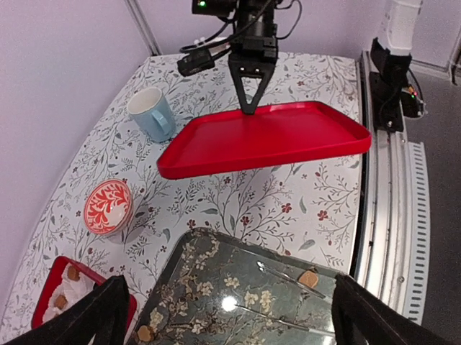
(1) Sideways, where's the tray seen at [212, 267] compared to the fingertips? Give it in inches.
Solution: 1 in left, more or less.
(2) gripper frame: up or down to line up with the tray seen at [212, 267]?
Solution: Move down.
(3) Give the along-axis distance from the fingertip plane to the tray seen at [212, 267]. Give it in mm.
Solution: It's 205 mm.
